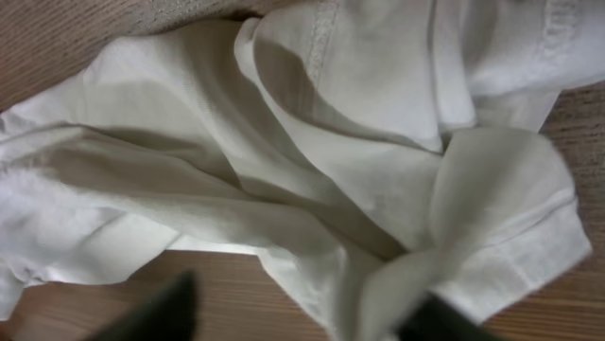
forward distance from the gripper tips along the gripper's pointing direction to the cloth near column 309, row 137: 1in
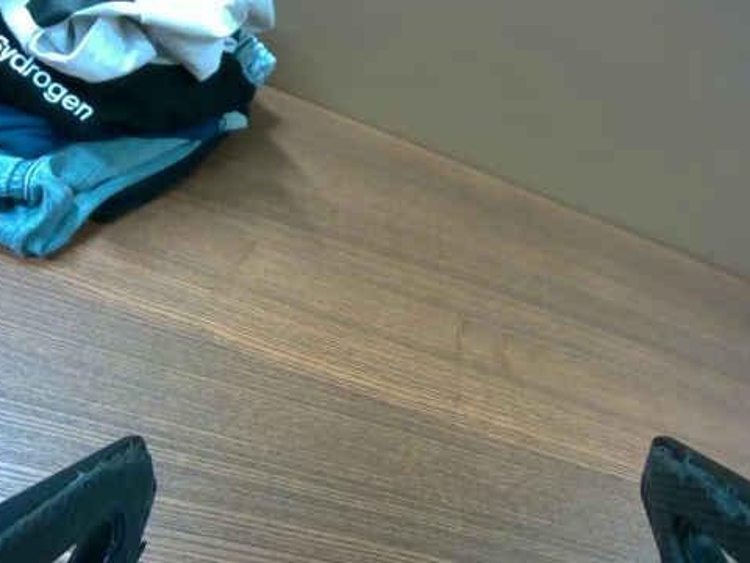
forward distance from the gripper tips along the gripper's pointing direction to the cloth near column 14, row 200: 8in
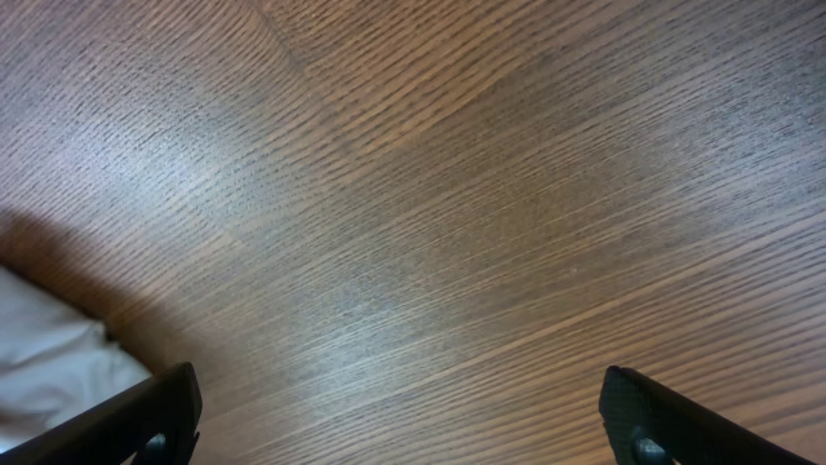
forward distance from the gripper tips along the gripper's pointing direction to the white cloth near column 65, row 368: 4in
